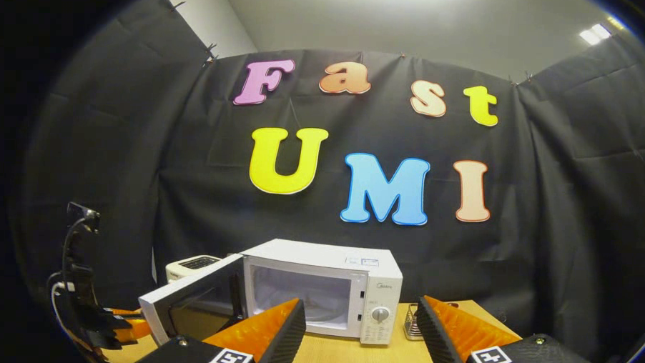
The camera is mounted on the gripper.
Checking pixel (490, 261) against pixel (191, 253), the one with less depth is pixel (490, 261).
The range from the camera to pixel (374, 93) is 980 millimetres.
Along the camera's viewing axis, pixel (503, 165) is 823 millimetres out.
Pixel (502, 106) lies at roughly 890 millimetres from the camera.
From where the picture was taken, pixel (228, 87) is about 1032 millimetres away.
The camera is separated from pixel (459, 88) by 955 millimetres.
